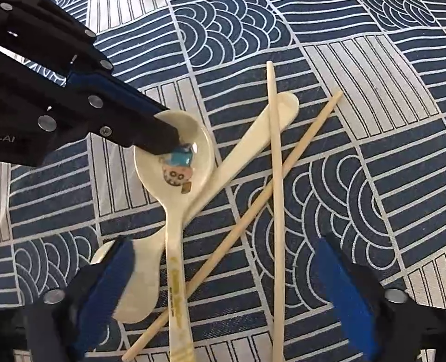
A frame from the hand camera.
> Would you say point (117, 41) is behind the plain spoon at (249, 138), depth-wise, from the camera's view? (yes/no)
yes
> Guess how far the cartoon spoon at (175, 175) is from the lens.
14.4 centimeters, roughly.
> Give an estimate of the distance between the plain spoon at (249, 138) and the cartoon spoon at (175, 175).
4.3 centimeters
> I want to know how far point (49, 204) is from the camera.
It's 15.3 centimeters away.
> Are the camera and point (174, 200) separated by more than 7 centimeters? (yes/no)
yes
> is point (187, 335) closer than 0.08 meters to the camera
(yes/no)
no
